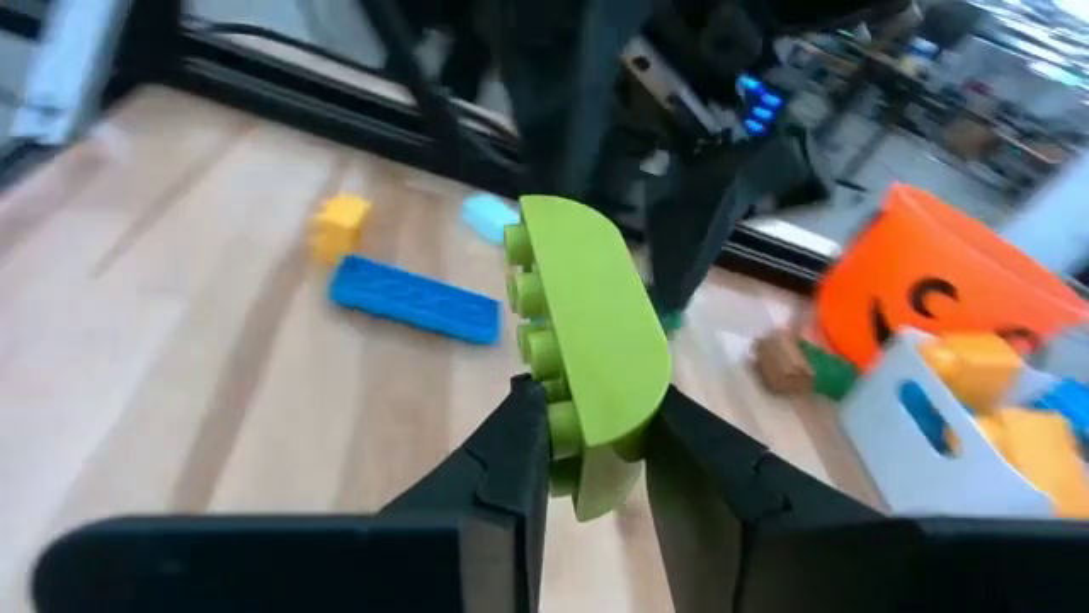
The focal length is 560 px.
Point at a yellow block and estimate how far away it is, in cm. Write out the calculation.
Location: (974, 360)
Edge pixels: (948, 336), (1005, 393)
Size in the image = √((1005 - 948)² + (393 - 336)²) = 81 px
Physical size ≈ 5.5 cm
Depth = focal length × physical size / size in the image = 560 × 5.5 / 81 = 38.0 cm
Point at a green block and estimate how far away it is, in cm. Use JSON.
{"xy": [591, 341], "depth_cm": 9.8}
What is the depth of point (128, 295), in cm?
25.8
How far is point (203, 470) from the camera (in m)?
0.215
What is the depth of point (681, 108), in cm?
21.0
